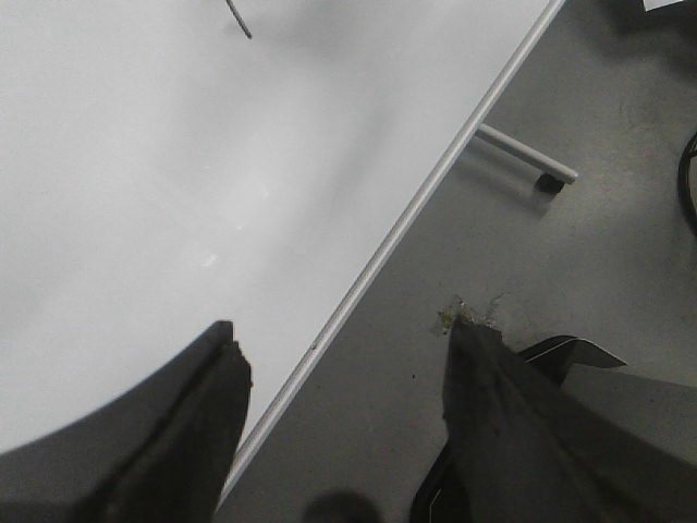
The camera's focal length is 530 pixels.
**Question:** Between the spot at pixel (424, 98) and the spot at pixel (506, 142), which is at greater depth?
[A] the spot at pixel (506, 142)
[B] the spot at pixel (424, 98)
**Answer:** [A] the spot at pixel (506, 142)

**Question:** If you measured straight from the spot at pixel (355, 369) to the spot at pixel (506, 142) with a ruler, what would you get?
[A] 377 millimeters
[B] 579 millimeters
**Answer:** [B] 579 millimeters

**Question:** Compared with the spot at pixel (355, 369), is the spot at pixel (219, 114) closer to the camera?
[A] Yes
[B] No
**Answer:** [A] Yes

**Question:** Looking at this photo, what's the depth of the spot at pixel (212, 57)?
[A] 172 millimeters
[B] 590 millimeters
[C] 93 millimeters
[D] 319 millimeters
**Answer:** [D] 319 millimeters

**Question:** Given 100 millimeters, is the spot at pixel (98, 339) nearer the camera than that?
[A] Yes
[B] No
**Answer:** [B] No

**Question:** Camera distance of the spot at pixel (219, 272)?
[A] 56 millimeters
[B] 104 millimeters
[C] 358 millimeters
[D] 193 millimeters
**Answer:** [C] 358 millimeters

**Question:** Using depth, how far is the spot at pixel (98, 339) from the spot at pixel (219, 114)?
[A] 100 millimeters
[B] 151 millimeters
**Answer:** [B] 151 millimeters

